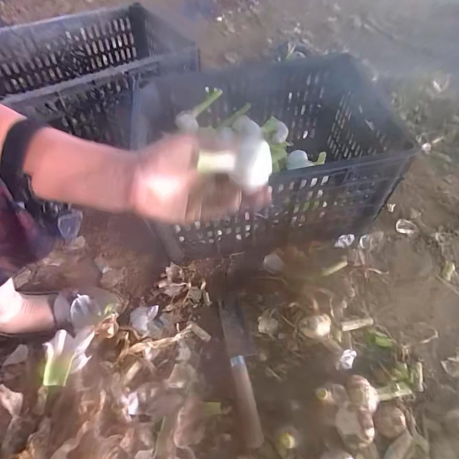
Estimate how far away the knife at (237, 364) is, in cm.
48.5
